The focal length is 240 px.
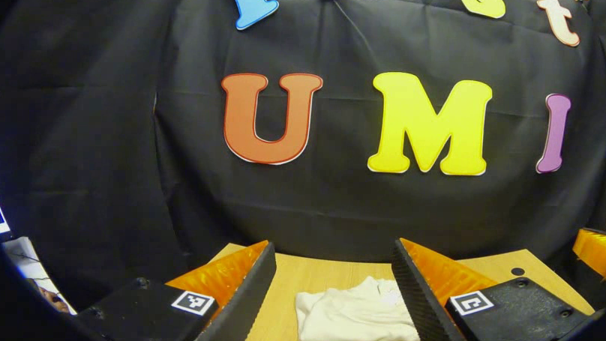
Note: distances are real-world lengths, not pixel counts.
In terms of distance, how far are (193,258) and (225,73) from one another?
523 millimetres

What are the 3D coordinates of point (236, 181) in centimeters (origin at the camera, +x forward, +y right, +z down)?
(49.2, -14.0, 2.9)

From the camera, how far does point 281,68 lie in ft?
1.356

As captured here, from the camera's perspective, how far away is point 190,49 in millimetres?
435

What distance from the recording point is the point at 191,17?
414 millimetres

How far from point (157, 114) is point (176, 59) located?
0.149 metres

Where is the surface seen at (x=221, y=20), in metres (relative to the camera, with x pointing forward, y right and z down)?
(0.413, -0.198, -0.364)

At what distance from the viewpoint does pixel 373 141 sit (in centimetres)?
40.6

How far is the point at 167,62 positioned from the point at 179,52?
0.135 feet

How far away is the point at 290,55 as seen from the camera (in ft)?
1.324

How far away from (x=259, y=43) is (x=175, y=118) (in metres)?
0.262

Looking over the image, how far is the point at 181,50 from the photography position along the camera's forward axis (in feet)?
1.431

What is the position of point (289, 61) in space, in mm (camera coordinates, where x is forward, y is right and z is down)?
(407, -31, -229)

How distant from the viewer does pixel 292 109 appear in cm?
42.6

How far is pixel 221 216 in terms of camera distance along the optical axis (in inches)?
20.46

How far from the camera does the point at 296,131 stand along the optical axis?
436mm

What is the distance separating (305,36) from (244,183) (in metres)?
0.353

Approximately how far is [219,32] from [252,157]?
0.320m
